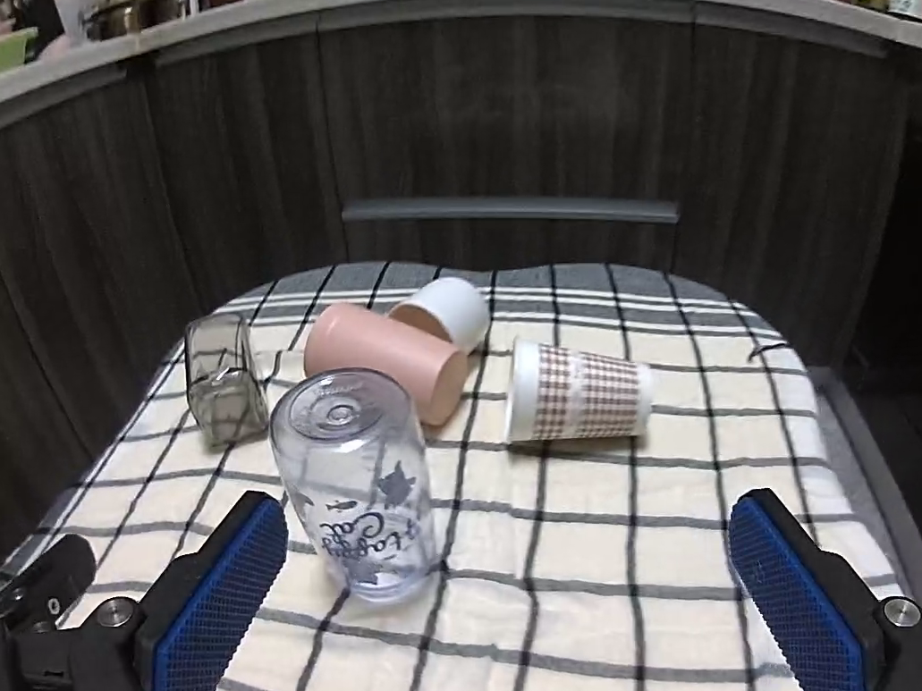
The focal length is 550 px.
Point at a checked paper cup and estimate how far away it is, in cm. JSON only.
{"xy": [575, 392], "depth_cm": 35.0}
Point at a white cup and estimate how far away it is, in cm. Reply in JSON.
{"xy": [442, 313], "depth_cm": 41.5}
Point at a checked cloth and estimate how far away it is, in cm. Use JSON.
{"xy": [590, 618], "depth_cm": 26.9}
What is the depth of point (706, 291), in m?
0.55
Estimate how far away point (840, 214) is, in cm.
86.1
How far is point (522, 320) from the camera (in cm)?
51.5
